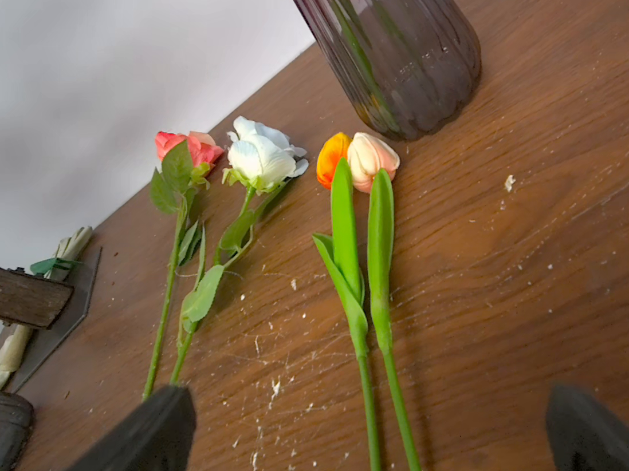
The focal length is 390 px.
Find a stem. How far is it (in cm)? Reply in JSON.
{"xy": [390, 365], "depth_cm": 19.3}
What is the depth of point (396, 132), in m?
0.288
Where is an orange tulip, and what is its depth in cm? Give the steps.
Pixel: (337, 143)
Opposite edges: (319, 182), (343, 133)
Size in the image = √((343 - 319)² + (182 - 133)²) = 55 px
Real size ≈ 4.2 cm
Depth = focal length × real size / size in the image = 390 × 4.2 / 55 = 29.8 cm
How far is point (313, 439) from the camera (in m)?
0.216
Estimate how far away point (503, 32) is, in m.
0.303
